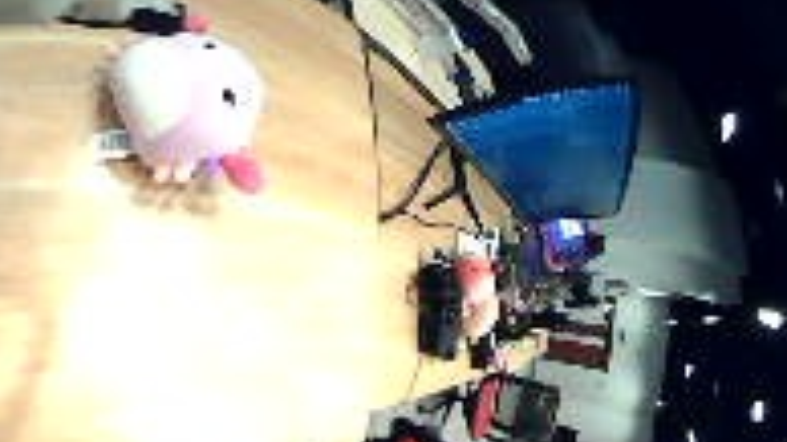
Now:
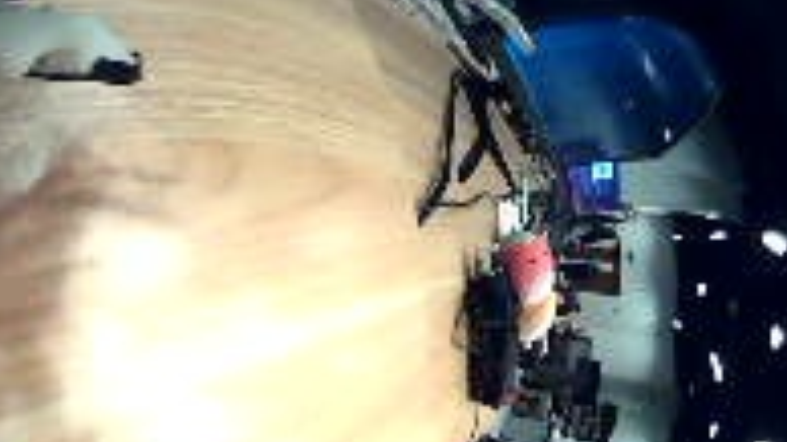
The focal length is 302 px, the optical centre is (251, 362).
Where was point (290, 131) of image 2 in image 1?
[329, 158]
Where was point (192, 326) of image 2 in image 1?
[292, 202]
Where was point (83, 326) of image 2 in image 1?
[268, 187]
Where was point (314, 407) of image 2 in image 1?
[323, 251]
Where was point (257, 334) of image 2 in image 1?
[309, 214]
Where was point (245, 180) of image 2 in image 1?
[313, 169]
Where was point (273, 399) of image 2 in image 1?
[310, 238]
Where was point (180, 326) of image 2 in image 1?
[289, 200]
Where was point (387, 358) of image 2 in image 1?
[355, 254]
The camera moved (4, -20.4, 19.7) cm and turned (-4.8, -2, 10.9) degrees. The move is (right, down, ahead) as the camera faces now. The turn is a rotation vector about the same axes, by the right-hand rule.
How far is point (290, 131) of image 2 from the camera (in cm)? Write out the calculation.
Same point in image 1: (329, 158)
Lens distortion: too large to triangulate
Depth ~ 11.4 cm
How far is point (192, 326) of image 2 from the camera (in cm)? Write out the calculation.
Same point in image 1: (292, 202)
Lens distortion: too large to triangulate
Depth ~ 10.3 cm
